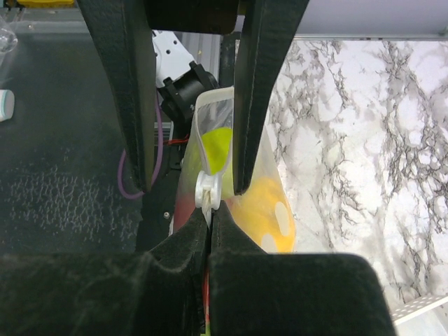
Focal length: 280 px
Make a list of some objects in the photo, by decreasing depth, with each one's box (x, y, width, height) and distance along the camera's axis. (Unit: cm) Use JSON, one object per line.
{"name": "white bottle cap", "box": [0, 90, 15, 32], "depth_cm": 57.5}
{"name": "white plastic basket", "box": [391, 295, 57, 41], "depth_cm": 40.9}

